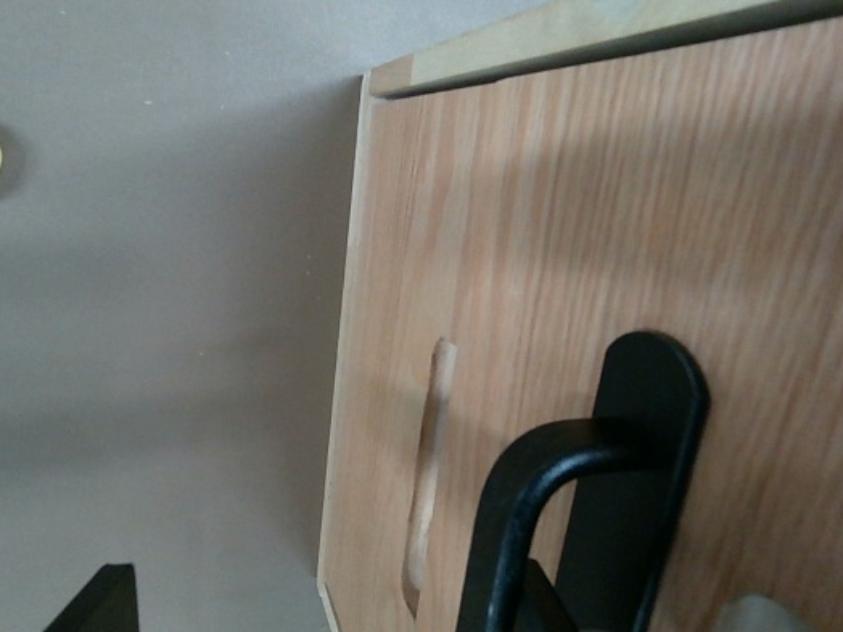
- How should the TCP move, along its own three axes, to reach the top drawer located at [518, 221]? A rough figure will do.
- Right by 2 in; up by 3 in; forward by 1 in
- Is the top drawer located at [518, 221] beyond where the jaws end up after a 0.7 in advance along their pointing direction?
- Yes
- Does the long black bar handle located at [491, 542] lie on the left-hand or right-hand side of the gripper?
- Right
